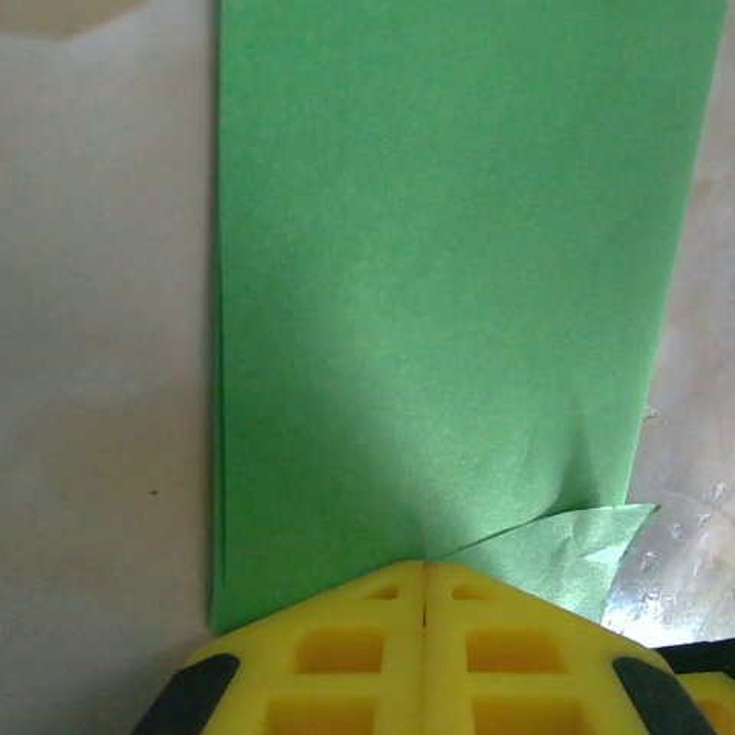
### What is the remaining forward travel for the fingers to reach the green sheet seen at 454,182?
1.0 centimeters

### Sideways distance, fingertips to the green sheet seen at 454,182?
right 0.4 centimeters

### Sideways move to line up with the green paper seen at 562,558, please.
right 2.9 centimeters

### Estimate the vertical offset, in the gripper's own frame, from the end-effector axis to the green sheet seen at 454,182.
up 6.0 centimeters

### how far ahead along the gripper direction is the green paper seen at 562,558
2.6 centimeters

